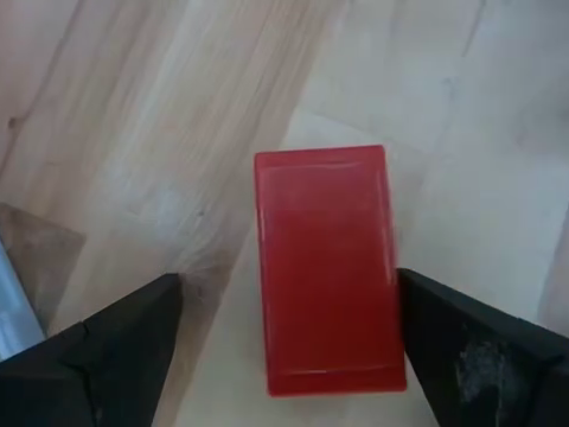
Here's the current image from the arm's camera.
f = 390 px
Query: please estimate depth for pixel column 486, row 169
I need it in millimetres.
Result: It's 120 millimetres away.
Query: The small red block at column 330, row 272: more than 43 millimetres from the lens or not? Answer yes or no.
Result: yes
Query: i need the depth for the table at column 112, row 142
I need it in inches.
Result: Close to 4.4 inches.
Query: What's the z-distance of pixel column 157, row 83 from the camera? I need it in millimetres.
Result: Estimated at 114 millimetres.
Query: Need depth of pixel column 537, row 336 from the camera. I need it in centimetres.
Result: 7.0 centimetres or so.
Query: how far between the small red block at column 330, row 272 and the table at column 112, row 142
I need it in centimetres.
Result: Roughly 7.4 centimetres.
